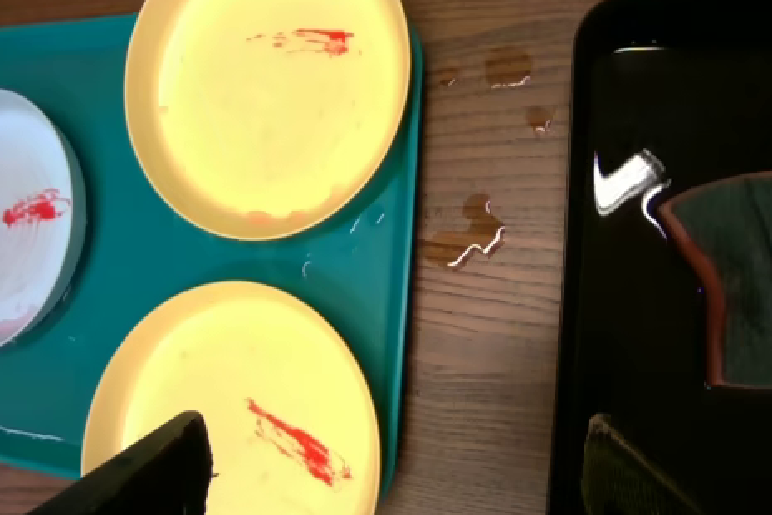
sponge pixel: column 759, row 281
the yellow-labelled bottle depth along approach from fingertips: yellow-labelled bottle not visible
